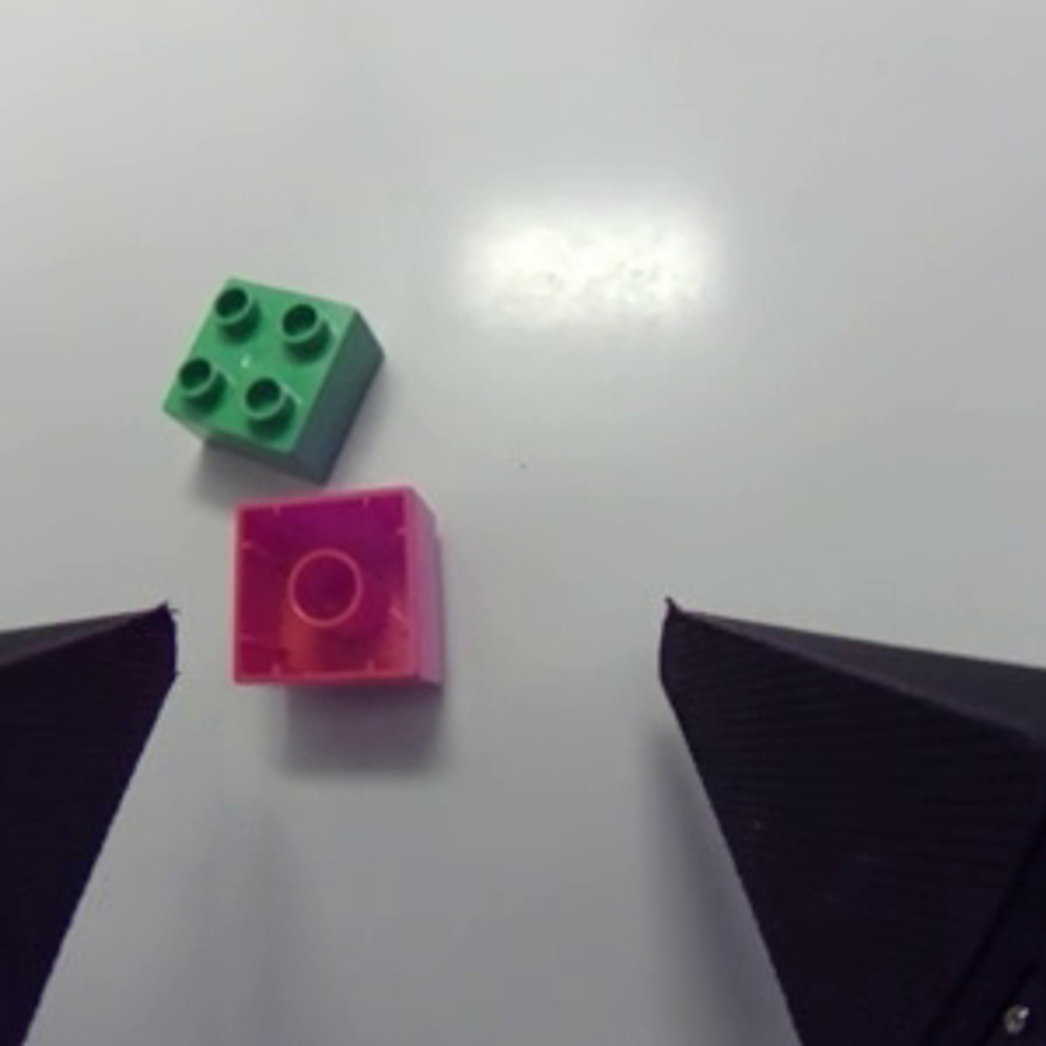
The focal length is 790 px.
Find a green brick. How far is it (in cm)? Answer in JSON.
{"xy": [281, 365], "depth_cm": 14.9}
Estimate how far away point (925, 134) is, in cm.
15.5
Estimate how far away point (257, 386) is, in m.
0.14
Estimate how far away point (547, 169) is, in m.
0.17
